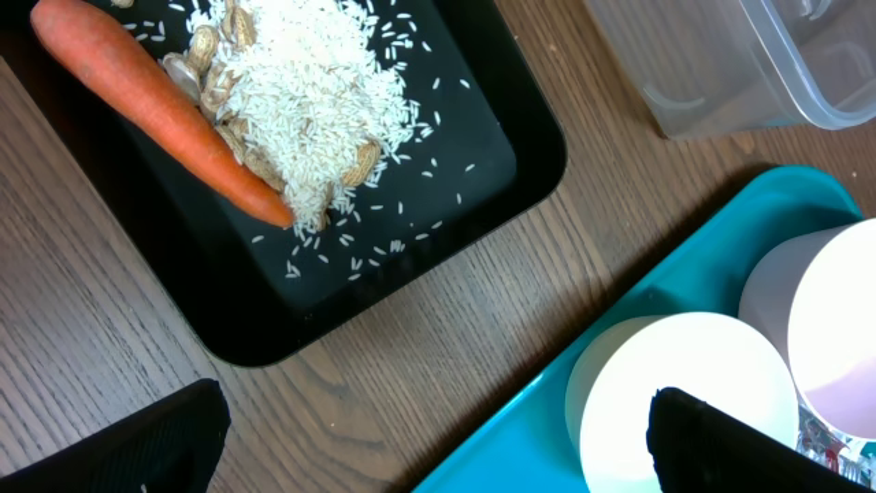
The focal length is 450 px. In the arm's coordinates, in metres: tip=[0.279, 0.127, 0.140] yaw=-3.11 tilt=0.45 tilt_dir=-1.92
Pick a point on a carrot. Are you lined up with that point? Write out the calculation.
Carrot: at (86, 40)
Going straight down, the gripper lands at: (389, 299)
Offset right in the image ≈ -0.127 m
Offset up in the image ≈ 0.114 m
Image right, in the arm's axes = (cos(yaw), sin(yaw)) = (cos(-3.11), sin(-3.11)) = (-1.000, -0.032)
Image up, in the arm's axes = (-sin(yaw), cos(yaw)) = (0.032, -1.000)
Move = offset right · image right + offset up · image up = -0.127 · (-1.000, -0.032) + 0.114 · (0.032, -1.000) = (0.131, -0.110) m
Goal = tip + move = (0.279, 0.127) + (0.131, -0.110) = (0.410, 0.017) m
Length of the move = √(0.131² + (-0.110)²) = 0.171 m
Lined up (within 0.02 m)? 0.171 ≥ 0.02, so no
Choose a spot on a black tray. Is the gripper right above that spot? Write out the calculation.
Black tray: at (260, 314)
Going straight down, the gripper lands at: (389, 299)
Offset right in the image ≈ -0.065 m
Offset up in the image ≈ -0.007 m
Image right, in the arm's axes = (cos(yaw), sin(yaw)) = (cos(-3.11), sin(-3.11)) = (-1.000, -0.032)
Image up, in the arm's axes = (-sin(yaw), cos(yaw)) = (0.032, -1.000)
Move = offset right · image right + offset up · image up = -0.065 · (-1.000, -0.032) + (-0.007) · (0.032, -1.000) = (0.065, 0.009) m
Goal = tip + move = (0.279, 0.127) + (0.065, 0.009) = (0.344, 0.136) m
Length of the move = √(0.065² + 0.009²) = 0.066 m
Lined up (within 0.02 m)? 0.066 ≥ 0.02, so no
